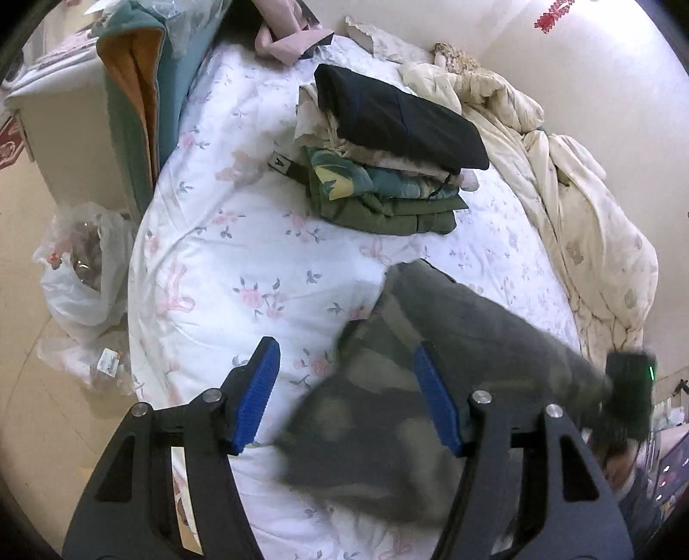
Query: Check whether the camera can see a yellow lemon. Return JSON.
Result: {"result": false}
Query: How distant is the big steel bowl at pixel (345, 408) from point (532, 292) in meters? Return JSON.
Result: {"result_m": null}
